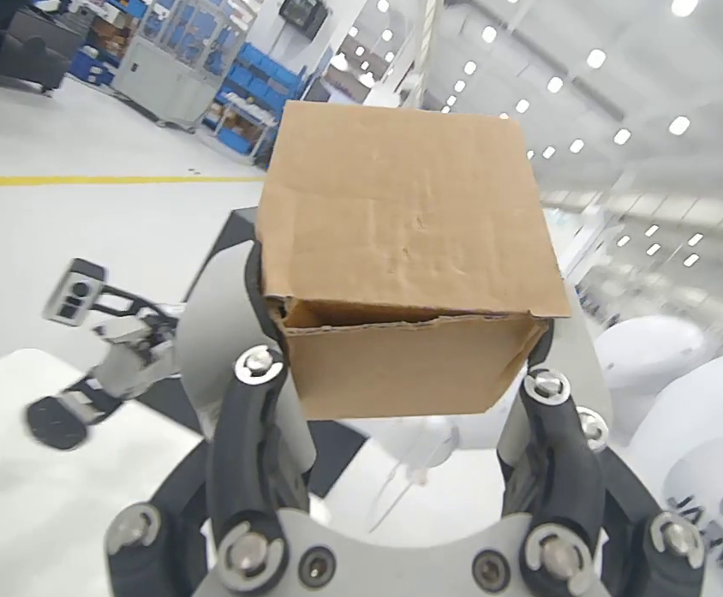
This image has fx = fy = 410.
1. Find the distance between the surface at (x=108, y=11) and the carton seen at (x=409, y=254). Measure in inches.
308.4 in
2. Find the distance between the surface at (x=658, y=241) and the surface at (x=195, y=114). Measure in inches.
318.1 in
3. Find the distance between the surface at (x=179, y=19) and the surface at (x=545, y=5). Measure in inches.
217.5 in
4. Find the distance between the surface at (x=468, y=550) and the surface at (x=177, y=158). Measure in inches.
213.2 in
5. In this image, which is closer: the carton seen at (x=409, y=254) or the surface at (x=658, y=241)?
the carton seen at (x=409, y=254)
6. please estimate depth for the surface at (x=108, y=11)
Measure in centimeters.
574.5 cm
